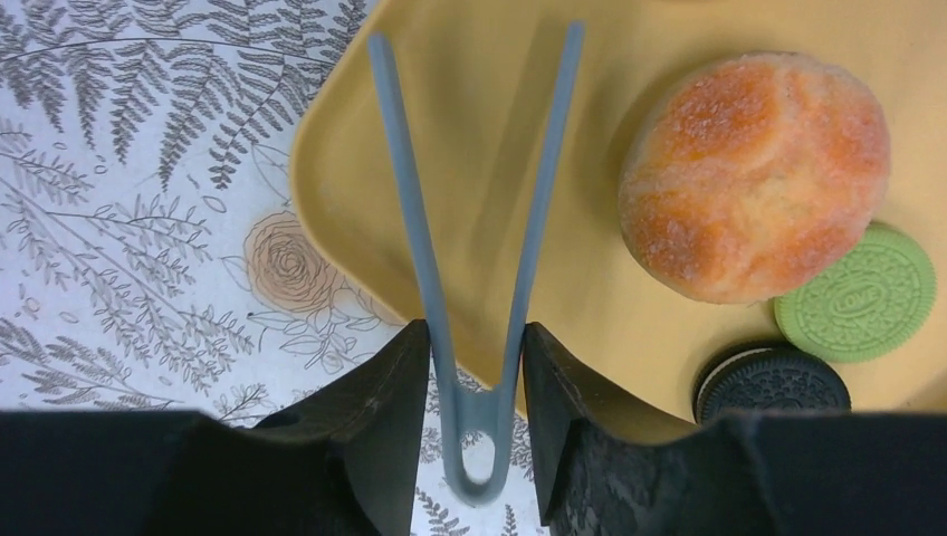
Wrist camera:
Q: Which vertical edge of the picture, right or left, is nearest to the green cookie?
A: Right
Q: Reading the picture as a north-up map, is the green cookie further south than the orange bun?
A: Yes
